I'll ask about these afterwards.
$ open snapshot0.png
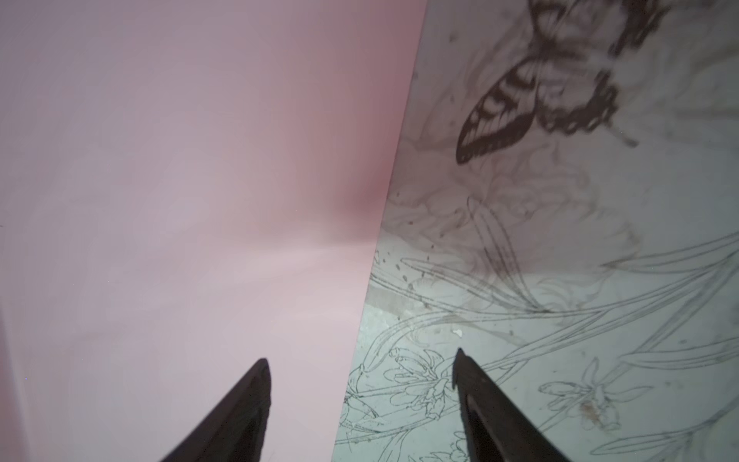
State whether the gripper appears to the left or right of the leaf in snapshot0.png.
left
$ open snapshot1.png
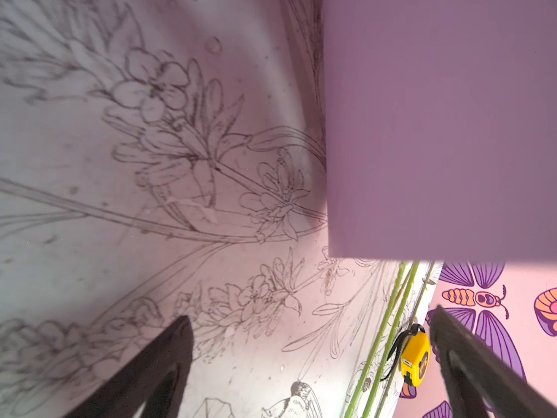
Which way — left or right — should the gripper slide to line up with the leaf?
left
